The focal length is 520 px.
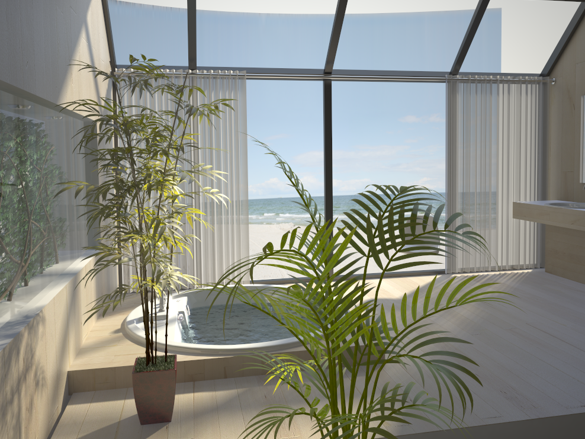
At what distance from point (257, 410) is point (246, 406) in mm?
75

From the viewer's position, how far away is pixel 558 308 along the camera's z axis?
4.36 m

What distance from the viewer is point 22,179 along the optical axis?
229cm

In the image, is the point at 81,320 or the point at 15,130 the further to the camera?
the point at 81,320

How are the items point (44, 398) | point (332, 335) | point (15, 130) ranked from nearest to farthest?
point (332, 335) < point (15, 130) < point (44, 398)

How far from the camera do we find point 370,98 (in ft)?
50.7

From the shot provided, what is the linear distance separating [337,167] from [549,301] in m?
11.4

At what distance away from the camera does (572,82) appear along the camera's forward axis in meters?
5.30

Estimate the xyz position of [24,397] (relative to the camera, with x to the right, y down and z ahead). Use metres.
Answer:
(-1.08, 0.71, 2.16)

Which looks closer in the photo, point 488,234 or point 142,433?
point 142,433

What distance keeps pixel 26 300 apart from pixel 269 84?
44.7 feet

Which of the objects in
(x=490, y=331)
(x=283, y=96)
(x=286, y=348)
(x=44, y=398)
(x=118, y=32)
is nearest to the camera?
(x=44, y=398)

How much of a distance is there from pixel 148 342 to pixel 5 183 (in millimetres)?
994

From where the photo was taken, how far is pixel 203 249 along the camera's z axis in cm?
509

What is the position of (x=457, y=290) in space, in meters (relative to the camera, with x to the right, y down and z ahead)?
(0.47, 0.20, 1.49)

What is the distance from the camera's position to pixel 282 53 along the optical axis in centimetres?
1519

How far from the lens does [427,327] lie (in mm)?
3915

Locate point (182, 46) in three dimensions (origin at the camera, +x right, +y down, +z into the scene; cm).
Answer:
(-309, -487, 1451)

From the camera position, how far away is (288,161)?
51.1 feet

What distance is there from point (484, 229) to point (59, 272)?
4.26 m

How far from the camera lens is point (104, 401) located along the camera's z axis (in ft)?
9.20

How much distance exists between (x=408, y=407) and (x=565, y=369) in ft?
6.56

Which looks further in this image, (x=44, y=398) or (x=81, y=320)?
(x=81, y=320)
